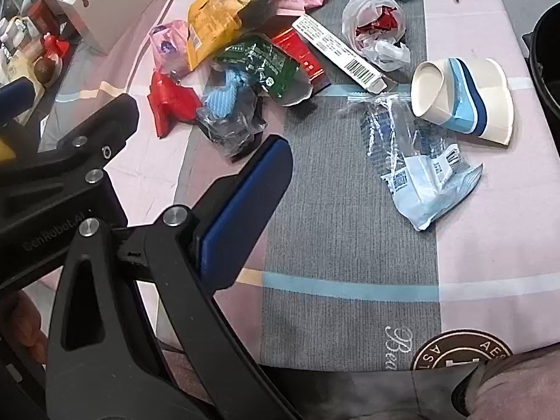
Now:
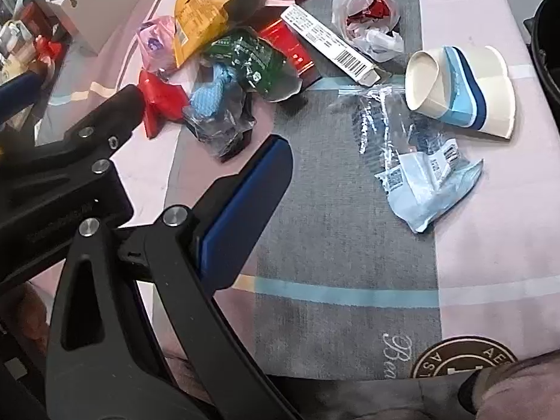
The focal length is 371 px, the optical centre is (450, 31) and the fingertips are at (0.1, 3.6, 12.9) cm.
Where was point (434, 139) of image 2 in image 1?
[437, 144]
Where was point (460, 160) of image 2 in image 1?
[461, 164]
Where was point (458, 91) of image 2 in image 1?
[461, 100]
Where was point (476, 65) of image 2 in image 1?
[478, 76]
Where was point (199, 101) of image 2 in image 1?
[214, 103]
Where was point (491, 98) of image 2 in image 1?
[492, 107]
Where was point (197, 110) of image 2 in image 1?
[212, 112]
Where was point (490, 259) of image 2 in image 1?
[488, 257]
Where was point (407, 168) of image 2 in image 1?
[412, 170]
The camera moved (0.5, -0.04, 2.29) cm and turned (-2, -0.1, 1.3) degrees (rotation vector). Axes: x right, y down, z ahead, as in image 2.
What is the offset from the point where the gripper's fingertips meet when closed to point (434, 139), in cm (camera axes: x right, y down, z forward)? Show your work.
Same point in image 1: (437, 144)
Lens distortion: small
Without the rotation = (437, 144) rotated by (2, 0.1, -1.3) degrees = (440, 130)
Disparity in y = 130 - 139 = -9 px, too small to triangulate
Estimated depth ≈ 29.5 cm
Right of the camera ≈ -1.3 cm
Down from the camera ≈ 8.9 cm
From the fingertips = (right, down, depth) - fingertips = (-1.3, 8.9, 29.5) - (0.1, 3.6, 12.9) = (-1.4, 5.3, 16.6) cm
If I closed now, would that point be between the fingertips? no
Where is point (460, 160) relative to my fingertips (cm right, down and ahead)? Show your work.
Same point in image 1: (461, 164)
Lens distortion: too large to triangulate
Estimated depth ≈ 28.5 cm
Right of the camera ≈ 0.8 cm
Down from the camera ≈ 10.4 cm
From the fingertips = (right, down, depth) - fingertips = (0.8, 10.4, 28.5) - (0.1, 3.6, 12.9) = (0.7, 6.8, 15.6) cm
If I closed now, would that point be between the fingertips? no
